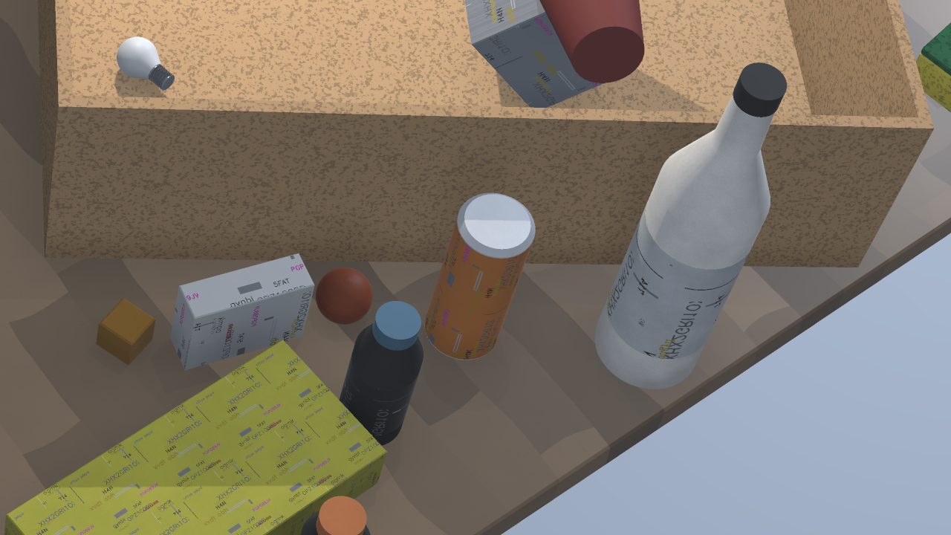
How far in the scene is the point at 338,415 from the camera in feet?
5.517

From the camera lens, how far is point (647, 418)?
1.779 m

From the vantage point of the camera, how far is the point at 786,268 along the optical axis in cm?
187.9

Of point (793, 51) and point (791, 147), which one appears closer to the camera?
point (791, 147)

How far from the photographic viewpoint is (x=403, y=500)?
5.590 feet

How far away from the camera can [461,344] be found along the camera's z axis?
69.17 inches

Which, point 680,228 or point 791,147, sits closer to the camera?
point 680,228

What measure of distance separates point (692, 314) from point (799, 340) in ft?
4.194

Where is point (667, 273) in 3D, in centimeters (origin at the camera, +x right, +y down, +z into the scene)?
(12.8, 0.4, 168.7)

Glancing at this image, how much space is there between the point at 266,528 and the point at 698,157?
0.366 metres

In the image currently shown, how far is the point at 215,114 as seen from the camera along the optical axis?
165.0cm

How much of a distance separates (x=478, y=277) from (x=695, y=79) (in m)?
0.355

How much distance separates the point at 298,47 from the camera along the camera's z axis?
6.259 feet

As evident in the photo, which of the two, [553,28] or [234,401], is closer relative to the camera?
[234,401]

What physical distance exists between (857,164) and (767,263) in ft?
0.415

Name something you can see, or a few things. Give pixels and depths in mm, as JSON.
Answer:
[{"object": "bottle", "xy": [384, 371], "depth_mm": 1651}]

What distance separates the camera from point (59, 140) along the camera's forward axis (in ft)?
5.422

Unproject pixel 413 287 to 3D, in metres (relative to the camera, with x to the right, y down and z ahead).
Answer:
(-0.044, 0.015, 1.805)
